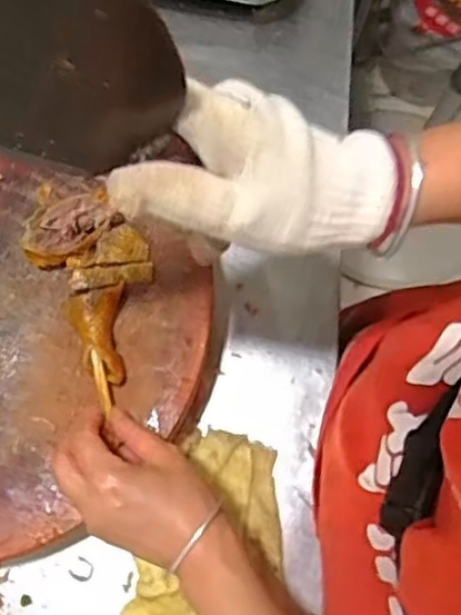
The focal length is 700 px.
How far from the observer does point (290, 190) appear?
1.014 feet

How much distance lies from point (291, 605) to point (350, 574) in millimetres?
137

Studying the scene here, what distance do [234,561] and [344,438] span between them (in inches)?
4.07

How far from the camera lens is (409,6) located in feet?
4.145

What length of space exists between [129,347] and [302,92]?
0.978 ft

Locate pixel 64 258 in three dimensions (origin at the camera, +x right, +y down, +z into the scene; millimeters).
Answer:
(-128, -38, 527)

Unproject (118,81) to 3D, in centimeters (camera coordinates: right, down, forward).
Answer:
(-4.2, -8.4, 25.4)

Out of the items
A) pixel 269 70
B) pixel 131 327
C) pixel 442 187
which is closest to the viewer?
pixel 442 187

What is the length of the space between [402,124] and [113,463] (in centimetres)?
121.8

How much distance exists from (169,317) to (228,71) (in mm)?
266

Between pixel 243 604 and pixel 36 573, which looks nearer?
pixel 243 604

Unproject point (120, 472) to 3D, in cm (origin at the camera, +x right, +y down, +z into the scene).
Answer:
(-7.0, 10.3, 43.8)

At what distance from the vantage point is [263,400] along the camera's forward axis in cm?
61.2

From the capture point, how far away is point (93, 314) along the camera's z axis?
51.1cm

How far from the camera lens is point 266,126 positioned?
0.304 metres

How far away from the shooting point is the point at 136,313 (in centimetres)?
53.9

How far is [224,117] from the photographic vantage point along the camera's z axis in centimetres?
29.3

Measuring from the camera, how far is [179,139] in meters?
0.294

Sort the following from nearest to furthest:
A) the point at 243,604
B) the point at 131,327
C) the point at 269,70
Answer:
the point at 243,604 → the point at 131,327 → the point at 269,70

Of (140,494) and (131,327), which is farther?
(131,327)

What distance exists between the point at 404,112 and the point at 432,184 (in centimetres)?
119.7

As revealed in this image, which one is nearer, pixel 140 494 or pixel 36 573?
pixel 140 494

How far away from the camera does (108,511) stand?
435 mm
